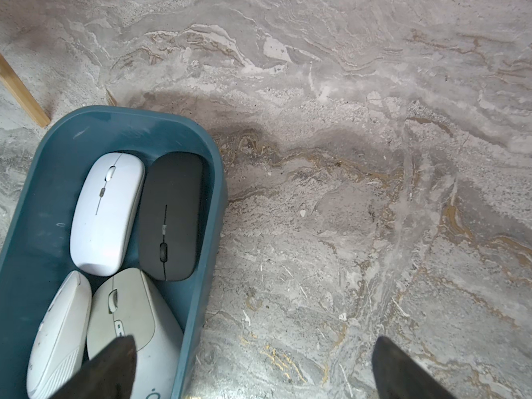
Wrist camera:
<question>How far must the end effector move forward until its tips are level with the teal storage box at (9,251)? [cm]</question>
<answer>Approx. 10.7 cm.</answer>
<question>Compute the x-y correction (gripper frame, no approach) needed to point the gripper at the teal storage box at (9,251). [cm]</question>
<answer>Move 19.5 cm left and 4.2 cm down.</answer>
